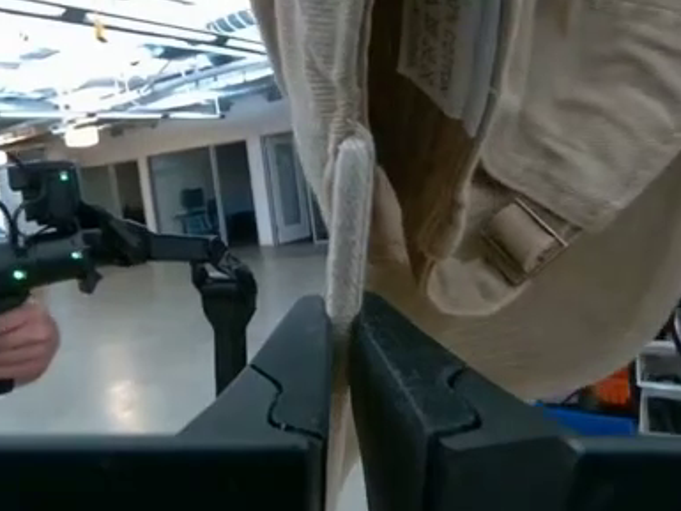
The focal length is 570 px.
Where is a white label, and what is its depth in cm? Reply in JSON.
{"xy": [437, 20], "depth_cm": 12.8}
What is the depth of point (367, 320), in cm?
8.9
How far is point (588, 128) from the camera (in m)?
0.14
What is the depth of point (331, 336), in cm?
8.7
